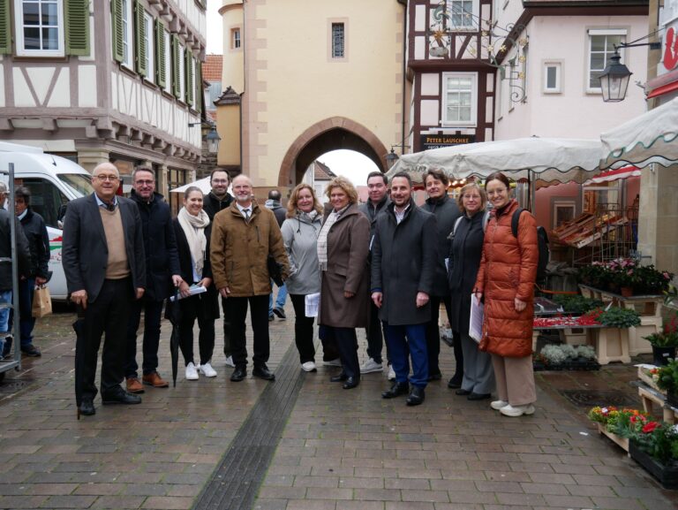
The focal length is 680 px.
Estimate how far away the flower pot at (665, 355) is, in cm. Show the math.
Opposite edges: (652, 354), (677, 354)
Real span ≈ 22.5 cm
Span in pixels = 677 − 652 = 25 px
Distance = focal length × real span / span in pixels = 680 × 22.5 / 25 = 612.0 cm
